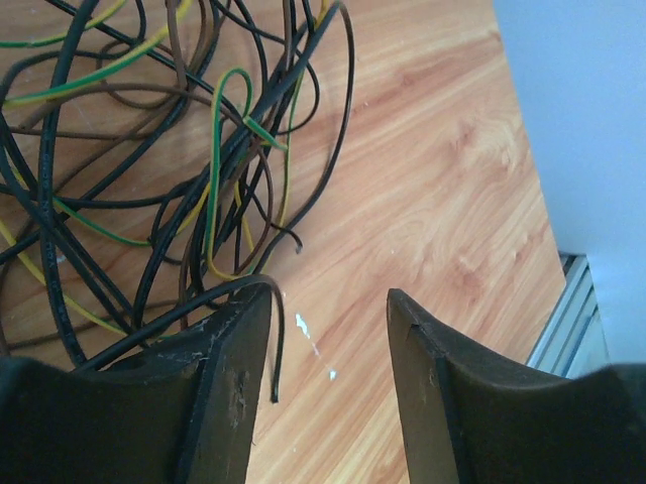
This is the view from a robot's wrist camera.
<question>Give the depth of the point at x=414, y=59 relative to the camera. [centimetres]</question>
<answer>25.2 cm</answer>
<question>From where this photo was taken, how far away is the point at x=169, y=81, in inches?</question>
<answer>5.9 in</answer>
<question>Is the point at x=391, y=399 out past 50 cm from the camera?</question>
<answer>no</answer>
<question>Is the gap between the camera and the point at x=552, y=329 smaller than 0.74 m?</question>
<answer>yes</answer>
